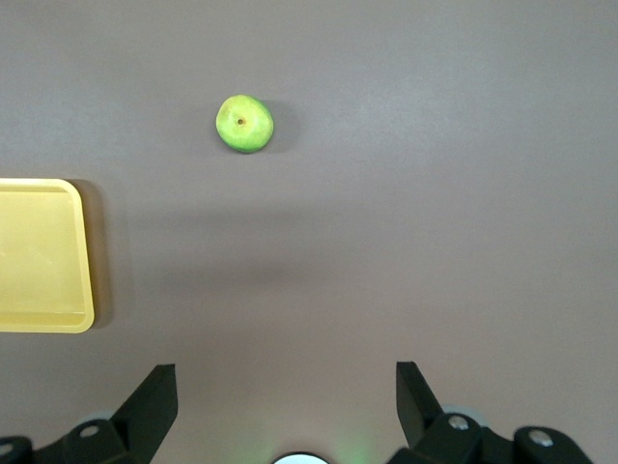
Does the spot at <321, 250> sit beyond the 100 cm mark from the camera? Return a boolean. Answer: False
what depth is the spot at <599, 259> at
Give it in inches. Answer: 23.7 in.
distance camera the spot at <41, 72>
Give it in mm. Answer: 583 mm.
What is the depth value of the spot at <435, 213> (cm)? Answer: 60.0 cm.
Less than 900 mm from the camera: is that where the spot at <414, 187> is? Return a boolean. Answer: True
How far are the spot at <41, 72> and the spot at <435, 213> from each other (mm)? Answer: 662 mm.
